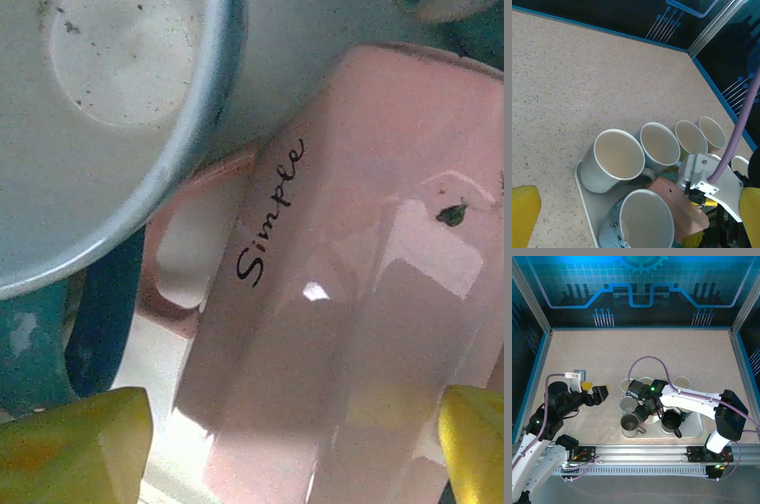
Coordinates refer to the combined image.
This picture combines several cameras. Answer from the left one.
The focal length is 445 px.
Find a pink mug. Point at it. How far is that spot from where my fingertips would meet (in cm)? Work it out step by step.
Where the fingertips would meet: pixel (294, 407), depth ≈ 9.3 cm
Pink mug: pixel (378, 262), depth ≈ 8.7 cm
Forward = object depth − fingertip depth = 8.7 − 9.3 = -0.6 cm
Right of the fingertips ≈ 1.6 cm
Down from the fingertips ≈ -3.1 cm
Distance = √(forward² + right² + down²) = √((-0.6)² + 1.6² + (-3.1)²) = 3.5 cm
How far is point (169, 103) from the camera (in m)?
0.15
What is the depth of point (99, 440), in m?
0.07
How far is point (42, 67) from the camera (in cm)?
13.5
